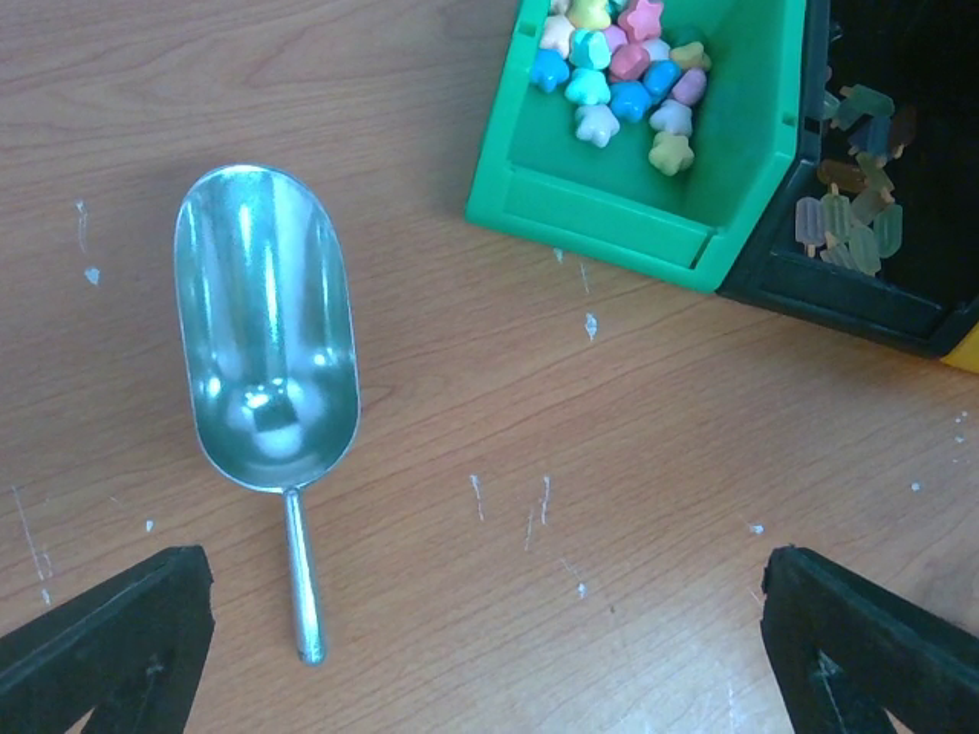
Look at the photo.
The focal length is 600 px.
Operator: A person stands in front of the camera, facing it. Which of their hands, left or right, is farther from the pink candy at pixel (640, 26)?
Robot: right
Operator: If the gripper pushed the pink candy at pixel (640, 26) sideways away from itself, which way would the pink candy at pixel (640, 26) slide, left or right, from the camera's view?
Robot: right
